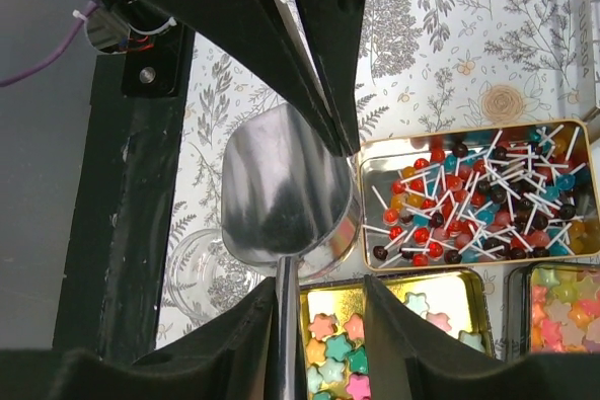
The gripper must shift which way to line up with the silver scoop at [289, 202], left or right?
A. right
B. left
B.
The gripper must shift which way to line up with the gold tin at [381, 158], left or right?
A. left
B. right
B.
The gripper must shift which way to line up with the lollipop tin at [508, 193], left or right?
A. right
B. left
A.
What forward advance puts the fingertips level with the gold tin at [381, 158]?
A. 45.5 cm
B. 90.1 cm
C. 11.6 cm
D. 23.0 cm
D.
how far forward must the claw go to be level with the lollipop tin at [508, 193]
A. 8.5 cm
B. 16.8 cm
B.
